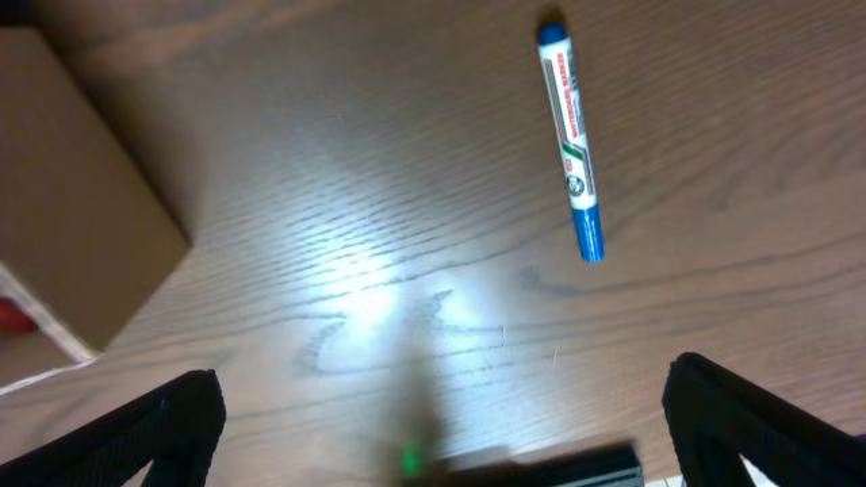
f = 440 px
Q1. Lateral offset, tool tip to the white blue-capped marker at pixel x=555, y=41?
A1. 6.1 centimetres right

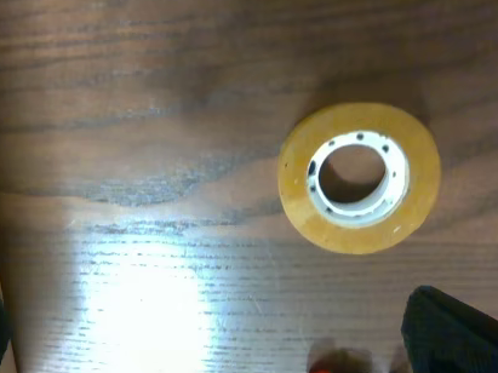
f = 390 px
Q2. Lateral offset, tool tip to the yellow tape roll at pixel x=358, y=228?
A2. 6.0 centimetres right

